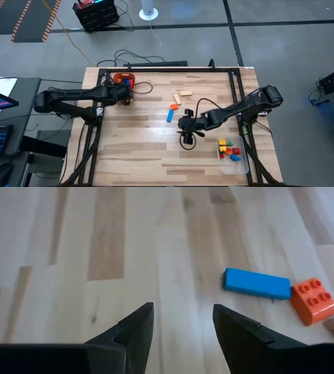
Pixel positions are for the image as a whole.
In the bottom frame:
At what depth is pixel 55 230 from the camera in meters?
0.24

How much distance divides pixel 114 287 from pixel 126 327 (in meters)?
0.15

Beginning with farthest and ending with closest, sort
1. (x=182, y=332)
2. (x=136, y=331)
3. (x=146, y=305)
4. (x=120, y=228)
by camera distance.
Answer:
(x=120, y=228) → (x=182, y=332) → (x=146, y=305) → (x=136, y=331)

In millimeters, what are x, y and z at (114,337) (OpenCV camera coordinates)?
(-20, 21, 62)

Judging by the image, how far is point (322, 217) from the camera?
0.25 m

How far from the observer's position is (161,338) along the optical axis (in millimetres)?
189

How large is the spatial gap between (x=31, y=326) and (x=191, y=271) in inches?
7.79

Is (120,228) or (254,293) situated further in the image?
(120,228)

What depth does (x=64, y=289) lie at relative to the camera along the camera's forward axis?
0.21m

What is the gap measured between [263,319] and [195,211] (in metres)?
0.17

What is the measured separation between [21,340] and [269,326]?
28.1 centimetres

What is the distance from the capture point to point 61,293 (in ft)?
0.68

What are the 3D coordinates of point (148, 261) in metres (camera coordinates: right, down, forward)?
(-0.027, -0.026, 0.223)

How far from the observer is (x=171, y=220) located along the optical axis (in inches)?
9.73

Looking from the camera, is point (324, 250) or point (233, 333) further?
point (324, 250)

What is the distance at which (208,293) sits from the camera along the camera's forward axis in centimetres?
20.8

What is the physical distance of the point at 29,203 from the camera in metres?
0.26
